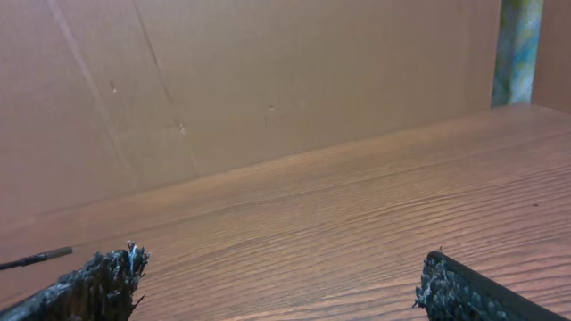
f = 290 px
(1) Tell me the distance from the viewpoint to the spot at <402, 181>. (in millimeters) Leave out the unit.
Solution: 454
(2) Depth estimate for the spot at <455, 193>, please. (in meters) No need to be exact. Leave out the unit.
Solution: 0.40
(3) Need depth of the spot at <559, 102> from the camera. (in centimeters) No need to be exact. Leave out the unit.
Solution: 55
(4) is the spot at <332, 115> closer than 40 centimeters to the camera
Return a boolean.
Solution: false
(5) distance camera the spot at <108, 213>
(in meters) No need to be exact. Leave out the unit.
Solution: 0.58
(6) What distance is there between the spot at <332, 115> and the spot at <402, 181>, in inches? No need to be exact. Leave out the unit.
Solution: 9
